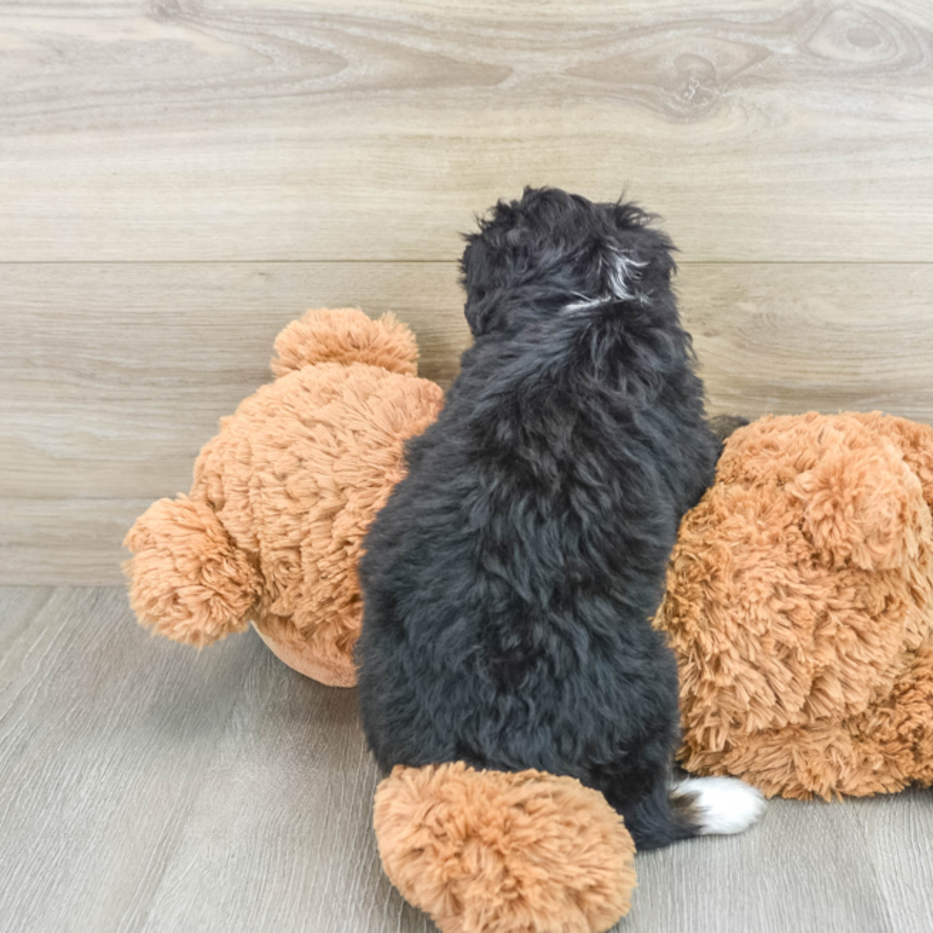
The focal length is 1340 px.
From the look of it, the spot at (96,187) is 82.7 cm from the camera.
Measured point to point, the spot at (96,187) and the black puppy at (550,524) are 39.3 cm apart.
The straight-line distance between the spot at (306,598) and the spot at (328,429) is 9.4 cm.
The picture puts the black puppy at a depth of 64.2 cm.
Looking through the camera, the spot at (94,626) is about 90.3 cm away.
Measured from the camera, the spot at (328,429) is 73.6 cm away.
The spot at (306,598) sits 73.8 cm from the camera.
